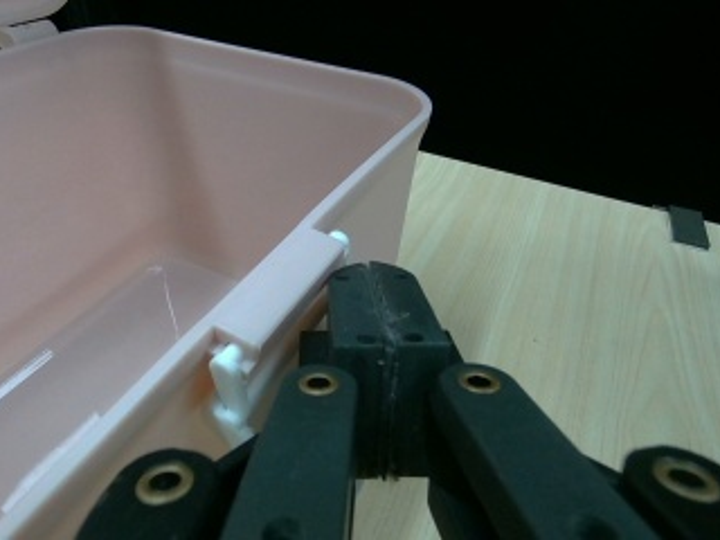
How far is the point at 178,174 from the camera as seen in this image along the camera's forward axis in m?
0.249

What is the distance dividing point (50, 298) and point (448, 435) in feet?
0.760

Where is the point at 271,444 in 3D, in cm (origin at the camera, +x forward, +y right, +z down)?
(5.7, -1.1, 2.1)

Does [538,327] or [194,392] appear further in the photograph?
[538,327]

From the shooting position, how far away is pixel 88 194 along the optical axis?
232mm

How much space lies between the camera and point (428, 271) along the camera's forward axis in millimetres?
295

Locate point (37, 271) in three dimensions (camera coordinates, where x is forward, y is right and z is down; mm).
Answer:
(219, -152, 0)

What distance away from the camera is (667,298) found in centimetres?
29.3

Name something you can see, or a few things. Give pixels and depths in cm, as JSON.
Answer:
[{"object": "white latch bar", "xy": [275, 295], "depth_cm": 7.9}]

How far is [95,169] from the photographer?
9.13 inches

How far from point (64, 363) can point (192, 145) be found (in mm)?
121

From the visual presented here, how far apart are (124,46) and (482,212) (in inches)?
9.53

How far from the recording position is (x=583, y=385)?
23.9 centimetres

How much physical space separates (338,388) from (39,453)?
184mm

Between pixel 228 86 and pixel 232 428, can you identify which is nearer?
pixel 232 428

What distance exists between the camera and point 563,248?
0.322m

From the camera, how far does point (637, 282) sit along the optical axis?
0.301m

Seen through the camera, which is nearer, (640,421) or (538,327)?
(640,421)
